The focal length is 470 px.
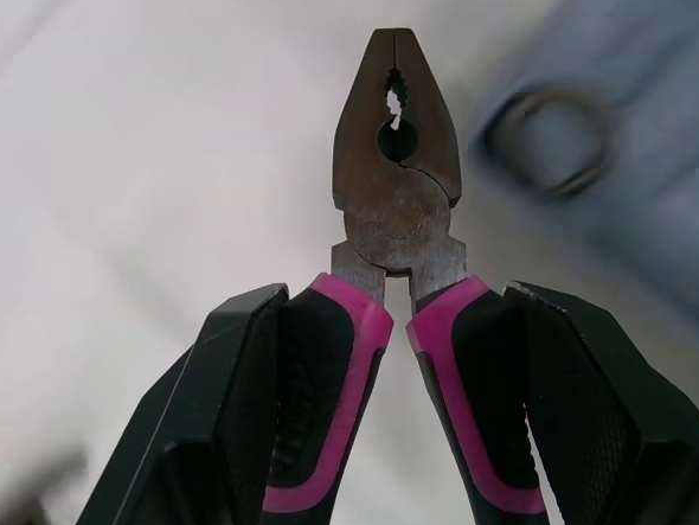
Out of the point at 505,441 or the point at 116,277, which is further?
the point at 116,277

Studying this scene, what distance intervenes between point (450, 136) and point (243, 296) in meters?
0.055

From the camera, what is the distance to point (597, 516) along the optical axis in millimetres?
64

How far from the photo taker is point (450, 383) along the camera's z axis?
85 mm

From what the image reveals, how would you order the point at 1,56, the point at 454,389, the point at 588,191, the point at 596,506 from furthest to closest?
the point at 1,56 > the point at 588,191 > the point at 454,389 > the point at 596,506

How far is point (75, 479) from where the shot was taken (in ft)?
0.560

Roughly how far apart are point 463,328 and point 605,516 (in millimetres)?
36

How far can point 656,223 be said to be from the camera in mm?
159

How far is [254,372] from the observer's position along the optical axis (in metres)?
0.072

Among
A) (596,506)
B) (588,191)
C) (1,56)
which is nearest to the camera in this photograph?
(596,506)

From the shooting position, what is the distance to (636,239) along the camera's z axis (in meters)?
0.159

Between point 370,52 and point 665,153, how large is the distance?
0.395 feet

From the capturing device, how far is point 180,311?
17.7 centimetres

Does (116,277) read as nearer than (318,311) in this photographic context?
No

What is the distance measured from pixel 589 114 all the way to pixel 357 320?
130 mm

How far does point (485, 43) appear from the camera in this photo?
7.03 inches

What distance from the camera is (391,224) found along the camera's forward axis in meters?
0.097

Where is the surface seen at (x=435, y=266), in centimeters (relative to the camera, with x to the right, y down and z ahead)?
(1.7, 0.1, 9.5)

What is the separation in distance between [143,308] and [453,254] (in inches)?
5.19

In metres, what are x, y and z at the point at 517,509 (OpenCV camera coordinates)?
(0.030, 0.044, 0.081)

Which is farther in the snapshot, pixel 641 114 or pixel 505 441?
pixel 641 114

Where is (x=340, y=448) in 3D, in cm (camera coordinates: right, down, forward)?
(-0.2, 3.4, 8.5)
